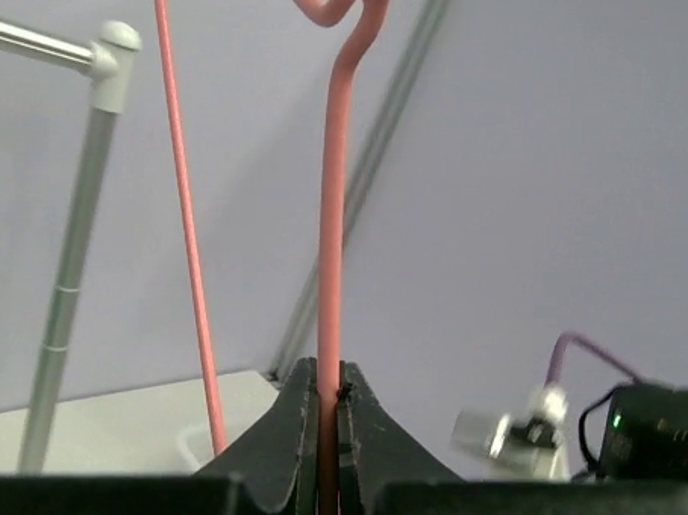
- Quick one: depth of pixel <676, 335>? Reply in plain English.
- From the viewpoint of this photo, pixel <676, 335> is 771 millimeters away.
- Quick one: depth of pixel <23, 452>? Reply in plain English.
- From the viewpoint of this photo, pixel <23, 452> is 555 millimeters away.
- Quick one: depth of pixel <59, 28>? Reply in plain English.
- From the viewpoint of this photo, pixel <59, 28> is 605 millimeters away.
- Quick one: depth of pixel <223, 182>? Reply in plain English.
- From the viewpoint of this photo, pixel <223, 182> is 865 millimeters away.
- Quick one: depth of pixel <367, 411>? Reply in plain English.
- From the viewpoint of this photo, pixel <367, 411> is 107 millimeters away.
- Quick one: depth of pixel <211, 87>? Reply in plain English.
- From the viewpoint of this photo, pixel <211, 87> is 775 millimeters away.
